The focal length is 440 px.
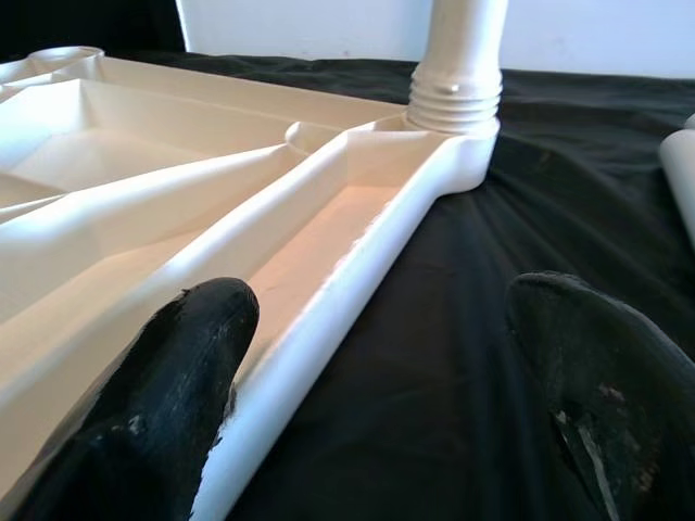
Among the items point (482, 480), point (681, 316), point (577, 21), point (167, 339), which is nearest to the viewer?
point (167, 339)

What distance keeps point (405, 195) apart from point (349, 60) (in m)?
0.390

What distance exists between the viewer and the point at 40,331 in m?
0.155

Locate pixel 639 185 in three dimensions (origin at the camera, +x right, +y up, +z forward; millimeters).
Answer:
(182, 42, 274)

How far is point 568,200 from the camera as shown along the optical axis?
26.5 cm

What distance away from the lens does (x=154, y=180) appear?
0.618 ft

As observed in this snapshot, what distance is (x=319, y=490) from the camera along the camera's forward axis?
11.8 centimetres

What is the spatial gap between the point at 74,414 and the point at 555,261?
0.214 m

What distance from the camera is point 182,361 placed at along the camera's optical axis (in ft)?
0.217

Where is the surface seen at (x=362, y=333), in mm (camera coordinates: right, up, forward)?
(6, -31, 170)

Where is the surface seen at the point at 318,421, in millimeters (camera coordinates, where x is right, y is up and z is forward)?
(-9, -52, 136)

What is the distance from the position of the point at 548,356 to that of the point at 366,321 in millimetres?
96

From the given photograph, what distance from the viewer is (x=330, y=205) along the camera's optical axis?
0.748 ft

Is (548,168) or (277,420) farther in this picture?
(548,168)

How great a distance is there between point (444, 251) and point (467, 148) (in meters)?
0.063

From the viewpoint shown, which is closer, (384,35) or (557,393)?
(557,393)

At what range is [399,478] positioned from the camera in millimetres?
121

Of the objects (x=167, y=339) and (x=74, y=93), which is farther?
(x=74, y=93)

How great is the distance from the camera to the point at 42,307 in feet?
0.541

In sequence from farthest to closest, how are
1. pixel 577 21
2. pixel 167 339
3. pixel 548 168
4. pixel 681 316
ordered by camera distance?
1. pixel 577 21
2. pixel 548 168
3. pixel 681 316
4. pixel 167 339

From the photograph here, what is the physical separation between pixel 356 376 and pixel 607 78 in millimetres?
478

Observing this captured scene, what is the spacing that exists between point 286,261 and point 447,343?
74mm

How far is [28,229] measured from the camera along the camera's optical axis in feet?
0.527
